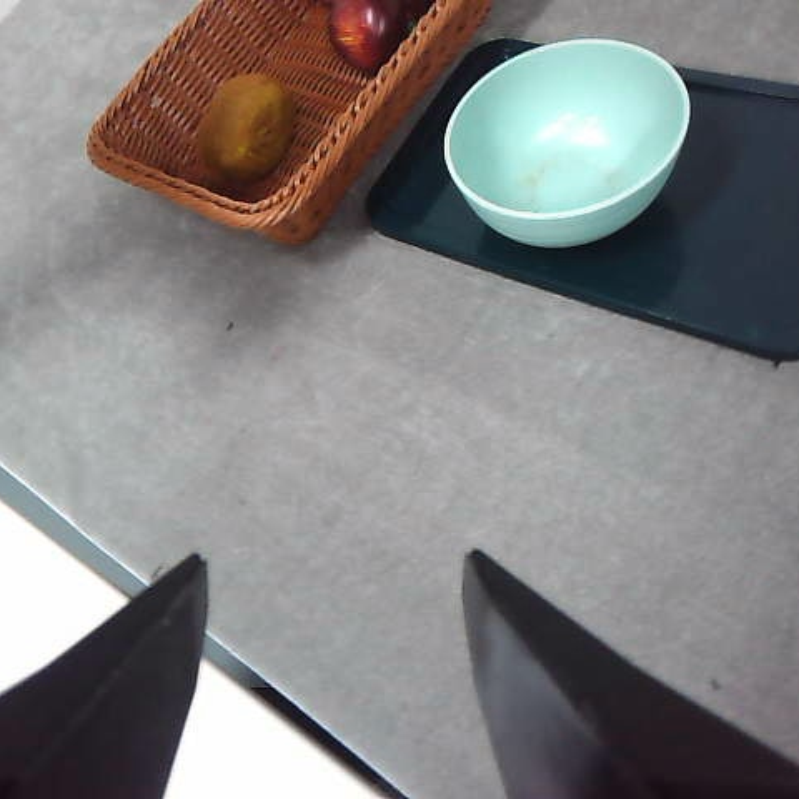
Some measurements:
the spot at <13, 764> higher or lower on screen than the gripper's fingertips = lower
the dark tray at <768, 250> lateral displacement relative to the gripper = 216mm to the right
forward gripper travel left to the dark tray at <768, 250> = 270mm
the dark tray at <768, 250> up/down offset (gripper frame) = 5mm up
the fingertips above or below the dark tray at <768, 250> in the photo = below
